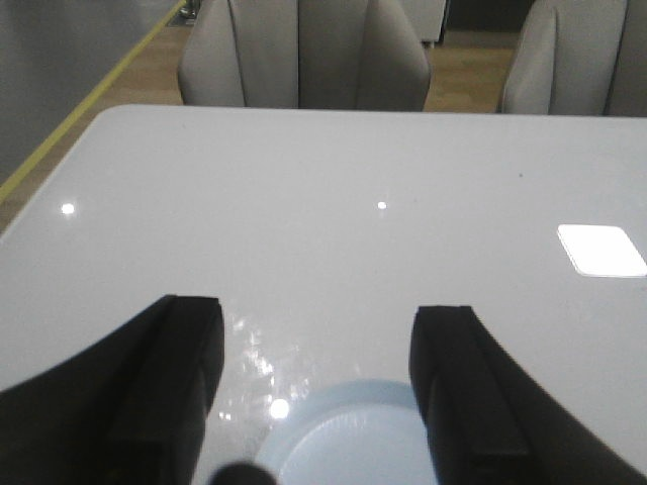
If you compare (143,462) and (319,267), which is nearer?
(143,462)

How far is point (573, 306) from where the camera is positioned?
1.611ft

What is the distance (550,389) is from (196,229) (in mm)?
391

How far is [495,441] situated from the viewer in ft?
0.244

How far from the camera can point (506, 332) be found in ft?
1.522

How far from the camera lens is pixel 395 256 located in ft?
1.777

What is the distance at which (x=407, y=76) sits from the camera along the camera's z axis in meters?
0.981

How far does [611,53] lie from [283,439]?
37.48 inches

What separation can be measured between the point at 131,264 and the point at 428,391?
0.480m

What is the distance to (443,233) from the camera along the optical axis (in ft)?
1.877

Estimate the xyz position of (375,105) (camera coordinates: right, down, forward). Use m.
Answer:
(0.108, -0.241, 1.044)

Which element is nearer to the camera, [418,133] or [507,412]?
[507,412]

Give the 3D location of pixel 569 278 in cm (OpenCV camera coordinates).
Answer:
(25.6, 6.1, 52.1)

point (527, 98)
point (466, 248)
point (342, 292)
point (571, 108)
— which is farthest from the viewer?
point (571, 108)

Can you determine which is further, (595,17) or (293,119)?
(595,17)

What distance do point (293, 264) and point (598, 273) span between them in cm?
32.3

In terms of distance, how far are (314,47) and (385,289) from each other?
697 millimetres

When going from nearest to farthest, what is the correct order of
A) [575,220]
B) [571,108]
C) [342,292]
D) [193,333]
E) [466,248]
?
[193,333] < [342,292] < [466,248] < [575,220] < [571,108]

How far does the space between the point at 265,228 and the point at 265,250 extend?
0.122 feet

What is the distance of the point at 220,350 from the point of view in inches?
4.38

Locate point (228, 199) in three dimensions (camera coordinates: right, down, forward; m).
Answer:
(-0.119, -0.026, 0.615)

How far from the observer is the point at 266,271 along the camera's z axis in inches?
20.44

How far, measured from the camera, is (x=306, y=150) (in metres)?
0.715
